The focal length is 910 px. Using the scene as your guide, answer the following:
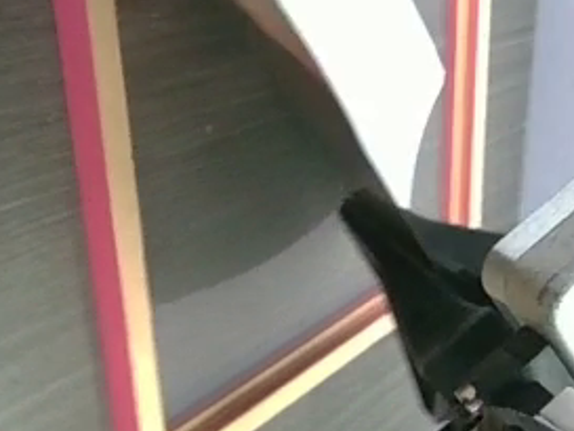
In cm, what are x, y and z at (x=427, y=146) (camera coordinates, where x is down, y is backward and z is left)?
(-4.4, -61.1, -9.1)

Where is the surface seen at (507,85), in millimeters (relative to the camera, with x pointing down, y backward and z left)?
(-95, -701, -162)

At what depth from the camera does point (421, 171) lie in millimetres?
610

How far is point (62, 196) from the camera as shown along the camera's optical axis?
36.9cm

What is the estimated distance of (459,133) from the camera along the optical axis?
631 millimetres

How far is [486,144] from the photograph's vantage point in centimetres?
69.3

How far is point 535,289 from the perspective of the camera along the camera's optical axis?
0.726 ft

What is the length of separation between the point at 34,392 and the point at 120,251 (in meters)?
0.07

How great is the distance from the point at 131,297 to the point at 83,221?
0.04 metres

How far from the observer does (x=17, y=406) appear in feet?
1.20

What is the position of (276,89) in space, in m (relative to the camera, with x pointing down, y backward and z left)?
(-0.063, -0.472, 0.006)

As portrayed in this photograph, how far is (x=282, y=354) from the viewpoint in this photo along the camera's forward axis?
515mm

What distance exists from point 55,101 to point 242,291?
160 millimetres

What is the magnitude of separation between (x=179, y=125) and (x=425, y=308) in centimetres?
19.2

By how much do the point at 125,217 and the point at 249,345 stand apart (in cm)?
14.1

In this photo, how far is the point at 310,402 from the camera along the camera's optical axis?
1.813 feet

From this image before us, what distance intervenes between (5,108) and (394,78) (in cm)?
28.0

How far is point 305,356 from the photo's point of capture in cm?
52.3
